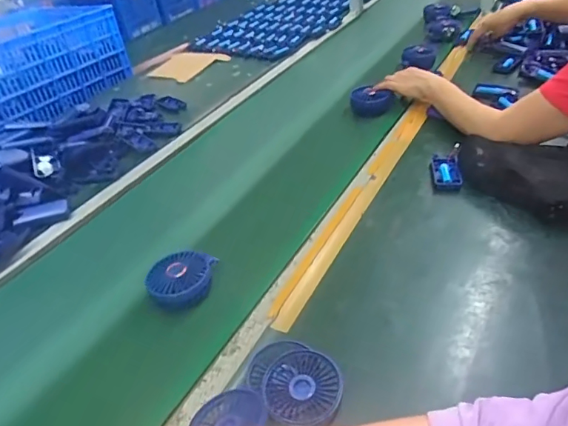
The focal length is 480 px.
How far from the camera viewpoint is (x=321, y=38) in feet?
4.724

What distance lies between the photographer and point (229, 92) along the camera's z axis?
119.8 centimetres

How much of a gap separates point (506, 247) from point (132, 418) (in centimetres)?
60.1

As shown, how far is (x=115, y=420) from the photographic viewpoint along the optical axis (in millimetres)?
705

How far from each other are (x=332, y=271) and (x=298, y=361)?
0.158 meters

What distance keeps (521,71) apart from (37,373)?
110.4 cm

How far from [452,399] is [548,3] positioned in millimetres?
978

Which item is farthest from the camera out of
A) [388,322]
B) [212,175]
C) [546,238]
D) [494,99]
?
[212,175]

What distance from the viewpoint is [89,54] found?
1.573 m

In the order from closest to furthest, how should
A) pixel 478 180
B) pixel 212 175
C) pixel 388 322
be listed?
pixel 388 322, pixel 478 180, pixel 212 175

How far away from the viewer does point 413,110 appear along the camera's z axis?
0.986 m

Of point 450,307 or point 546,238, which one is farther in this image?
point 546,238

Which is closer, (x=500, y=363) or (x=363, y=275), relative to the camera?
(x=500, y=363)

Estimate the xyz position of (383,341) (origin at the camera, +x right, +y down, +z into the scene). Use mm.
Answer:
(124, 158, 587)

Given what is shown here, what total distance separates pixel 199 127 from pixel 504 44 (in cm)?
78.0

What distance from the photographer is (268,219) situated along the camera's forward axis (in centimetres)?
98.9

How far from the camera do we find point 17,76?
4.726ft

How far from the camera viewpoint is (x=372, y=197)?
2.639 feet

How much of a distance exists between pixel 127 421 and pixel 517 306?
0.565 meters

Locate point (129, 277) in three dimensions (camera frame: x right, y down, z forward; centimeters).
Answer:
(-25.3, 10.6, 81.4)

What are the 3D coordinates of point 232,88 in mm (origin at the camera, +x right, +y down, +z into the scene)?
(-128, -314, 1211)

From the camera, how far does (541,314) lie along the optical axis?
0.593m

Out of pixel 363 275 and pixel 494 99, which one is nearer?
pixel 363 275
